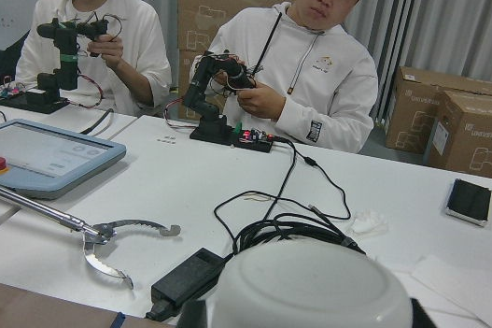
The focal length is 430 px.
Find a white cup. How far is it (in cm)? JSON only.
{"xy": [310, 315], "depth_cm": 10.5}
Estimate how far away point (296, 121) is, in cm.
120.9
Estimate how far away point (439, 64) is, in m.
3.03
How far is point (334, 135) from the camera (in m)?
1.25
